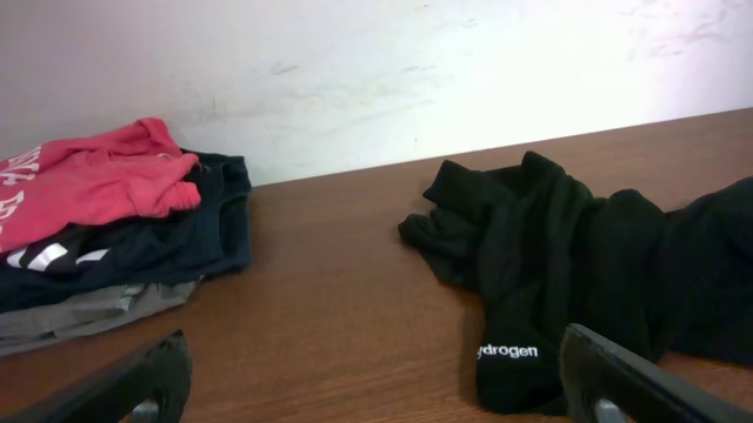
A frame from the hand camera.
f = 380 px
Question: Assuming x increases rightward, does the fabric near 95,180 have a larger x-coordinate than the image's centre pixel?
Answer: no

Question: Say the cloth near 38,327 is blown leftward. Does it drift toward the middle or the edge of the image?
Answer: the edge

